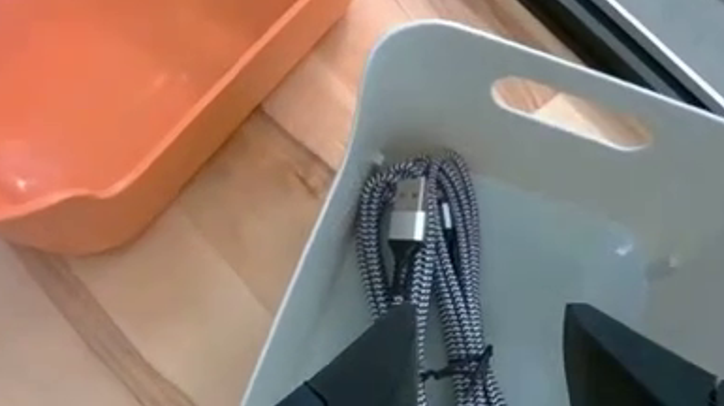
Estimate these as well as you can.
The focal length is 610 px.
- viewer distance to the small white bin at (674,256) (inches): 9.4
- the small white bin at (674,256) left-right relation to gripper: right
